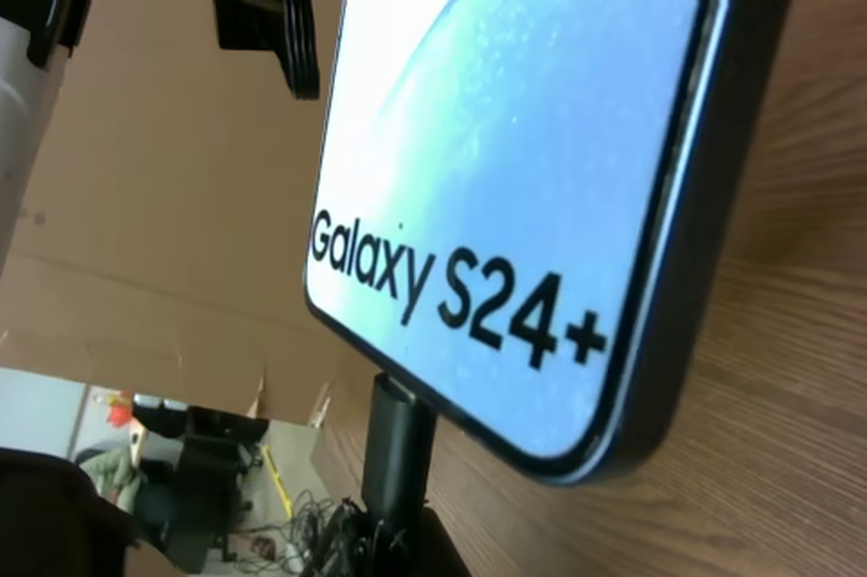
1. Could you tell me how long the thing @ (398, 443) is in the real world?
approximately 0.020 m
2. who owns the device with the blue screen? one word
Unknown
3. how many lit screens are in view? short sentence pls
There is one lit screen in view.
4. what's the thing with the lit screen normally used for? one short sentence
It's a smartphone, normally used for calls, messages and apps.
